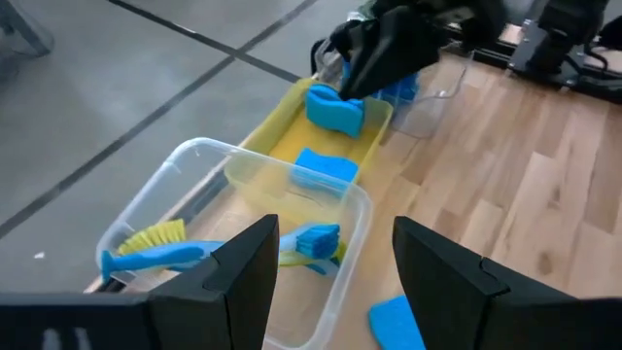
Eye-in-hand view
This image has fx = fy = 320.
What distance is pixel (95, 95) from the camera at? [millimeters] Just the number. 2010
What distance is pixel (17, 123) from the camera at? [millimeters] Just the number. 1880
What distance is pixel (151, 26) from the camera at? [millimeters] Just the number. 2491
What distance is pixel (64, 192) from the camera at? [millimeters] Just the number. 1576
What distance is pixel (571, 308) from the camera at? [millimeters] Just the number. 42
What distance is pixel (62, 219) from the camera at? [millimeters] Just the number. 1490
